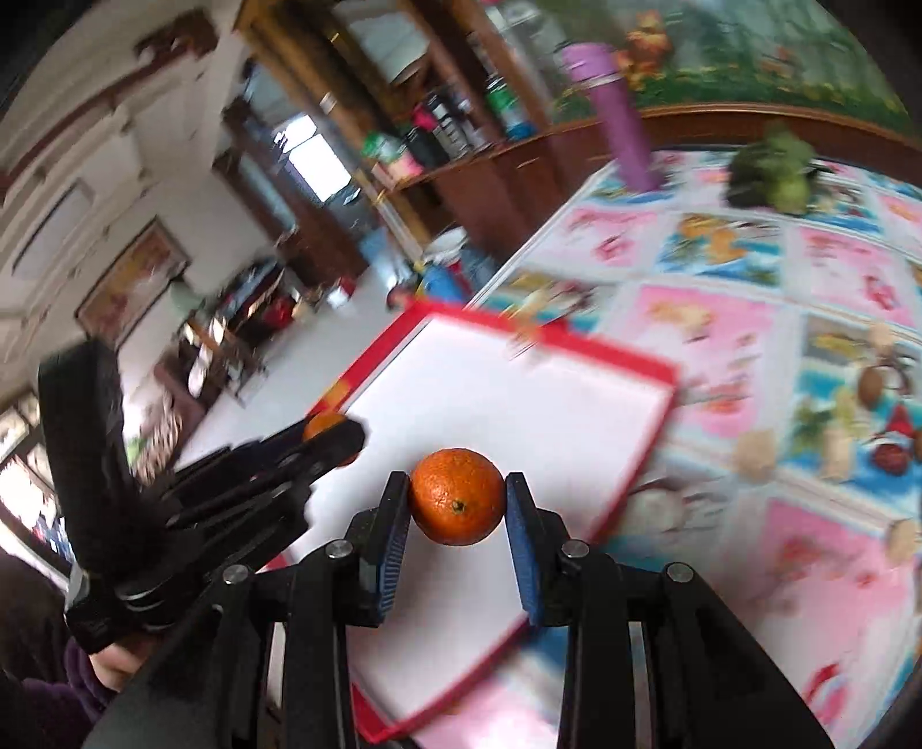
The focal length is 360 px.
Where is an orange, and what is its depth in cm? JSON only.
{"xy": [456, 487], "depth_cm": 10.5}
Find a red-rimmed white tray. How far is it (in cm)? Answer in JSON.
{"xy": [574, 412], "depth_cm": 21.7}
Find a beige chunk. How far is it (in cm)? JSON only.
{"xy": [754, 453], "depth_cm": 12.7}
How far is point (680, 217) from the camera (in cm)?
30.1
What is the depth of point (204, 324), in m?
2.58
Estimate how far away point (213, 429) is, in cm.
295.8
